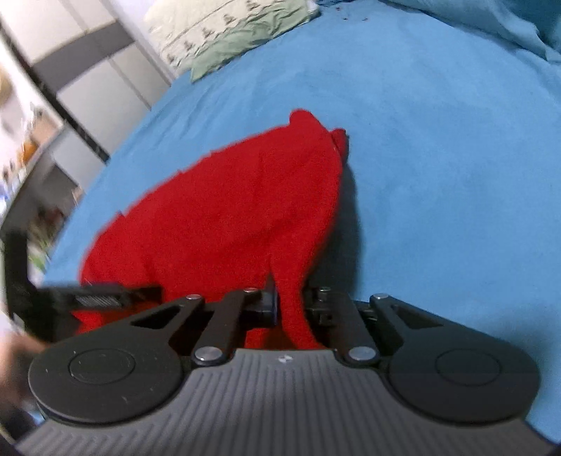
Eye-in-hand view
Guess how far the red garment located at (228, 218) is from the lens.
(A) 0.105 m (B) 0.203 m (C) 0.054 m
(B) 0.203 m
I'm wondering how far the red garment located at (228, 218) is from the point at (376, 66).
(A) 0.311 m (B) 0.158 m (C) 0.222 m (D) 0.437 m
(A) 0.311 m
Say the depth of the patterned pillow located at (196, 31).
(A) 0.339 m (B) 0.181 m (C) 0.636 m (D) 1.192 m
(D) 1.192 m
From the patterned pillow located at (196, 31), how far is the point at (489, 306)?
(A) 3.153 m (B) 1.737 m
(B) 1.737 m
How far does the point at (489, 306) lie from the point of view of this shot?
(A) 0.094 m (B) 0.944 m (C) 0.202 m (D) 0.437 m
(A) 0.094 m
